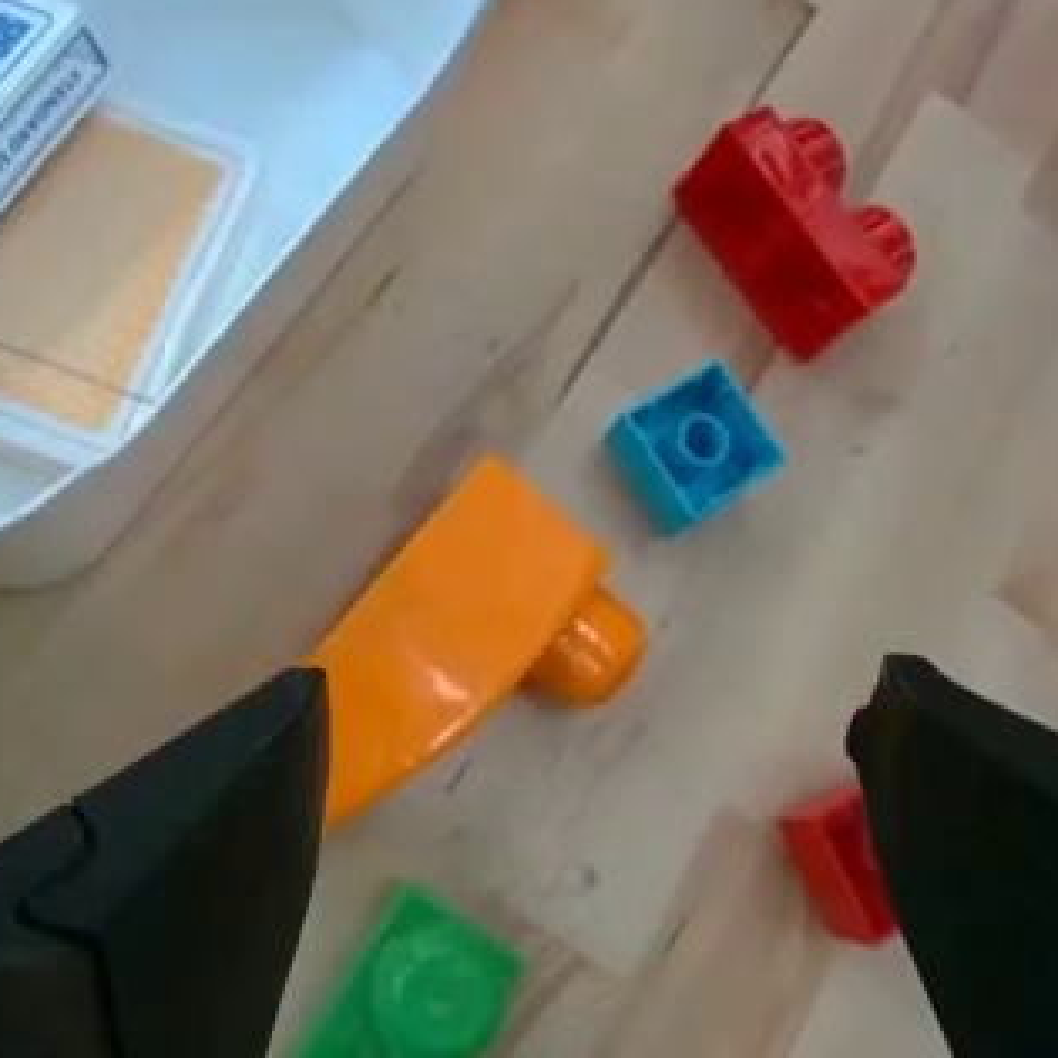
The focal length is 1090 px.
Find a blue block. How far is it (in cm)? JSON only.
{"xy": [690, 448], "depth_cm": 27.8}
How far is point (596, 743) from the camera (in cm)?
26.7
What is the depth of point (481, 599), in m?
0.238
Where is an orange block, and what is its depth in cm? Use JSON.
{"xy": [471, 623], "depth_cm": 23.6}
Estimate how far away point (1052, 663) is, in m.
0.301
